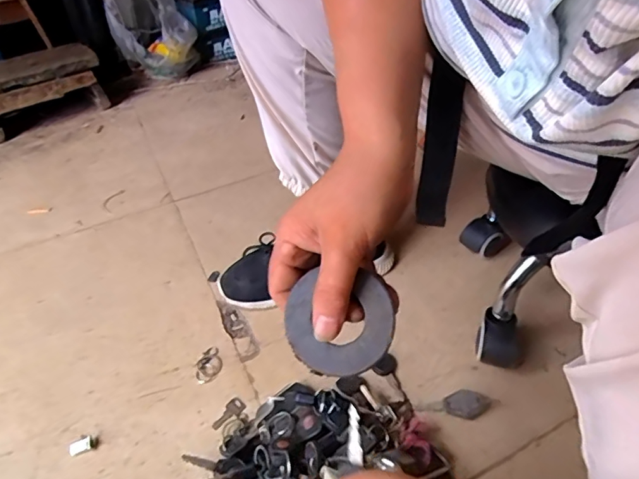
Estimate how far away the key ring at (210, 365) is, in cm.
57.1
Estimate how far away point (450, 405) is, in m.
0.492
